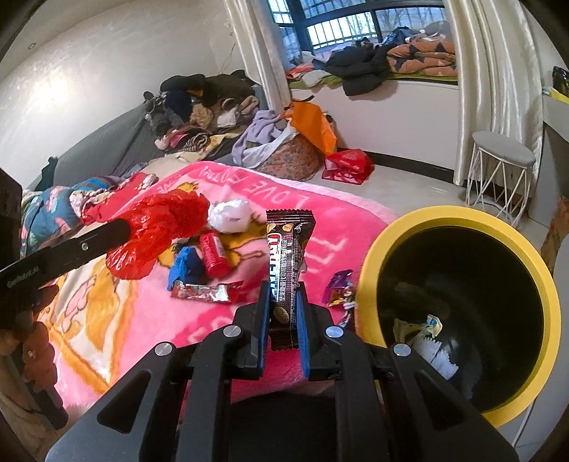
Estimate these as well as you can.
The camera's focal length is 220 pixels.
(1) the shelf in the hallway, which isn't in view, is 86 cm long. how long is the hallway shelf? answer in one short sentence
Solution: the hallway shelf is 86 cm long.
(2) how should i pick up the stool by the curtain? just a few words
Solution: lift it by the seat
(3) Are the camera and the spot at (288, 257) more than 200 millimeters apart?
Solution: No
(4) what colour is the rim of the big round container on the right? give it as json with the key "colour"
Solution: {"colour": "yellow"}
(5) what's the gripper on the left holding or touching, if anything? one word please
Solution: cloth
